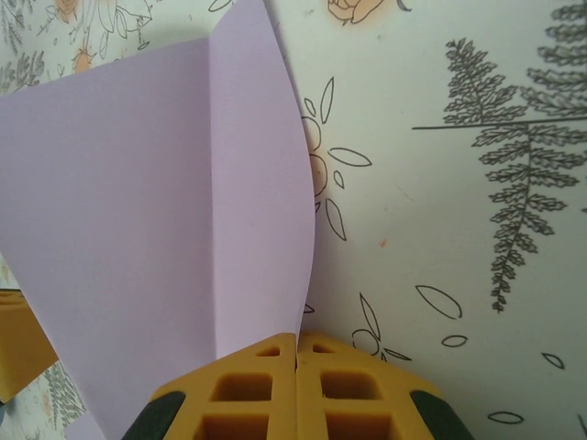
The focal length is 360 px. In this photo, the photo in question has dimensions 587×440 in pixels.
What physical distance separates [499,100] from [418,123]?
14mm

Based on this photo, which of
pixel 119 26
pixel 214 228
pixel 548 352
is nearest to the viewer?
pixel 548 352

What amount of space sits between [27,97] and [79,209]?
3.1 cm

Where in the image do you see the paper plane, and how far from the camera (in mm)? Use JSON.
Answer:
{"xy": [137, 211], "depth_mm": 102}

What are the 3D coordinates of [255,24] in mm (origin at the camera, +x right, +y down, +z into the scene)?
(-10, -50, 92)

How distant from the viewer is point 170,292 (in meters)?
0.108

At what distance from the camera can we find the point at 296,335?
87 millimetres

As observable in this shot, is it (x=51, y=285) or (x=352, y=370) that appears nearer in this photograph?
(x=352, y=370)

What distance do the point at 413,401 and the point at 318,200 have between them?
0.047m

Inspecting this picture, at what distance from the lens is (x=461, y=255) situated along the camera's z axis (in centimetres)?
6.8

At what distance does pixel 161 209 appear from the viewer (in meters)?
0.103

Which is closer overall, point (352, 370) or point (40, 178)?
point (352, 370)

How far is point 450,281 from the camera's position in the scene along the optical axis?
0.070 meters

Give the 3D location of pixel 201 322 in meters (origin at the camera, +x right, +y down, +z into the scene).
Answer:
(-0.029, 0.032, 0.112)

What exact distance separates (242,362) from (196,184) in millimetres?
53

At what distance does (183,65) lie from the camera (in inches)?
3.90

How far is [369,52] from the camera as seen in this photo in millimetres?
76

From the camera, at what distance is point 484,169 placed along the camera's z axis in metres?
0.064
